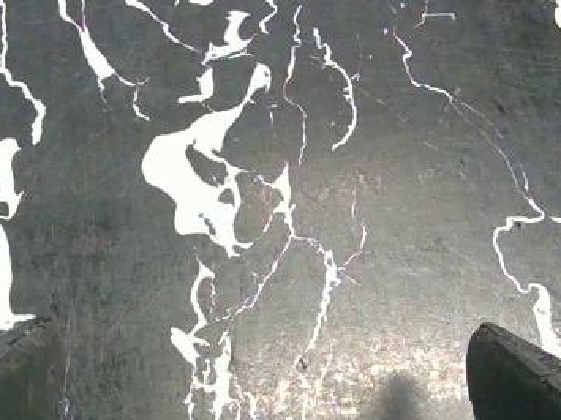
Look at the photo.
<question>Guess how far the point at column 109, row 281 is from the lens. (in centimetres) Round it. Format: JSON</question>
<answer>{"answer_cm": 17}</answer>
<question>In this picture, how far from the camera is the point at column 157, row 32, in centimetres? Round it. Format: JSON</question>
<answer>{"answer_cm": 20}</answer>
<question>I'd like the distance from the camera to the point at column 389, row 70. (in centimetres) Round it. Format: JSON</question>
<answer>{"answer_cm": 21}</answer>
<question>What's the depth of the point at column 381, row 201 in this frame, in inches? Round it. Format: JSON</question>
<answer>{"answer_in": 8}</answer>
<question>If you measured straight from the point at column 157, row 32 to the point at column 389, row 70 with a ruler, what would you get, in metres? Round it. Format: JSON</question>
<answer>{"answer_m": 0.07}</answer>
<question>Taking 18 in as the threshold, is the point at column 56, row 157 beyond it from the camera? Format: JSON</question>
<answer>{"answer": false}</answer>
